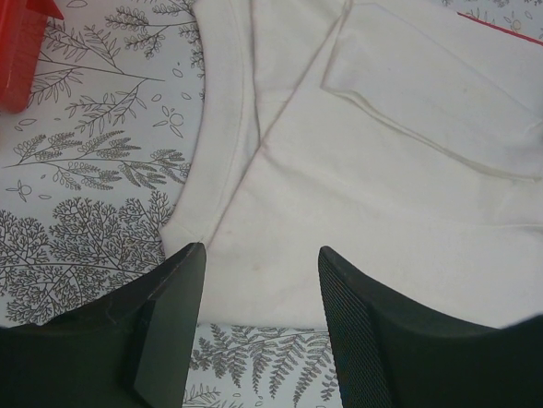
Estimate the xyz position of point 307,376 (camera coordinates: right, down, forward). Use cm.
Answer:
(2.5, 11.9, 24.8)

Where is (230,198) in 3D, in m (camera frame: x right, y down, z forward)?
(-0.027, -0.004, 0.234)

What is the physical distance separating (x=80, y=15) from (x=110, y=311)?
0.676 ft

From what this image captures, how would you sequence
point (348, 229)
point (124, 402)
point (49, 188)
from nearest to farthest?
point (124, 402), point (49, 188), point (348, 229)

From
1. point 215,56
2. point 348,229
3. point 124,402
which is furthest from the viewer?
point 348,229

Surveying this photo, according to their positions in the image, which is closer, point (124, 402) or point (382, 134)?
point (124, 402)

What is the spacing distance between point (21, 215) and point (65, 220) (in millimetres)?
24

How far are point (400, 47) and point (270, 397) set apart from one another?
0.860 ft

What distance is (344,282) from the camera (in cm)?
10.2

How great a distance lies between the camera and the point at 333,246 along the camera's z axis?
0.251 m

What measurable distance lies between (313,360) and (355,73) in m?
0.202

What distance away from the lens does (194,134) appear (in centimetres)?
22.9

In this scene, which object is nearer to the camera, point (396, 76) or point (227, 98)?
point (227, 98)

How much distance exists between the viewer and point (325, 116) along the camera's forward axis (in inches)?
9.83

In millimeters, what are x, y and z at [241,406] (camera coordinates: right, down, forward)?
(-20, 135, 237)

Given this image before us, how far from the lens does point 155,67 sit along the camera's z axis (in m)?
0.223

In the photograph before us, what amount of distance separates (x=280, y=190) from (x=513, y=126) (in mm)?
185

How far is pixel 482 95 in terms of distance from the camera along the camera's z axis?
10.89 inches

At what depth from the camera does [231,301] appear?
23.5 cm

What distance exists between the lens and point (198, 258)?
0.139 m

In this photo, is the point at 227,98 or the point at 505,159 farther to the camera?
the point at 505,159

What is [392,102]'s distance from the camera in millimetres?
262

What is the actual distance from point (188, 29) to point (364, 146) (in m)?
0.140
